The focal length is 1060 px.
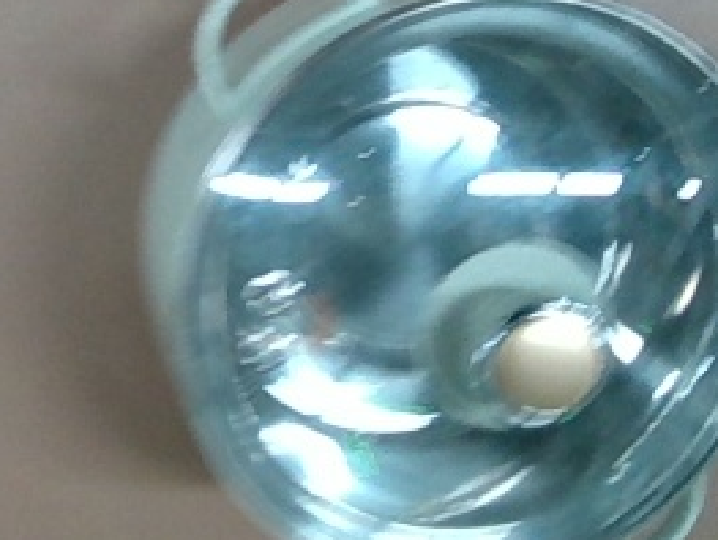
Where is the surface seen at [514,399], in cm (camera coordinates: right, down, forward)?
(4.9, 4.2, 36.1)

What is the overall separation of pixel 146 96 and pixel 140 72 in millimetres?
12

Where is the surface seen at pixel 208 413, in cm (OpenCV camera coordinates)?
(-5.7, 5.3, 39.7)

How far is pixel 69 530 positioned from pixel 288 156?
257mm

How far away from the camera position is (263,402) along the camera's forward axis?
420mm

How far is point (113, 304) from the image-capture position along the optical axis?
0.517m

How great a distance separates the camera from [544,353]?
0.359m

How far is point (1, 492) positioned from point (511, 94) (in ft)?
1.049

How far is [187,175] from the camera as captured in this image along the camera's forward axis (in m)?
0.396

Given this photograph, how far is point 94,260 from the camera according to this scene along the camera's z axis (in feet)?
1.667

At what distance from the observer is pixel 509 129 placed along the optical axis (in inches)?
18.49

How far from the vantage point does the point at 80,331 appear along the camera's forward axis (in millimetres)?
517

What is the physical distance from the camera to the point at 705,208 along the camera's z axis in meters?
0.441

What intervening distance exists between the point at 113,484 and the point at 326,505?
16.2 centimetres

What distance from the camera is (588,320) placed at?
36.4 centimetres

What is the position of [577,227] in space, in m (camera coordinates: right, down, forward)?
(0.091, -0.019, 0.476)
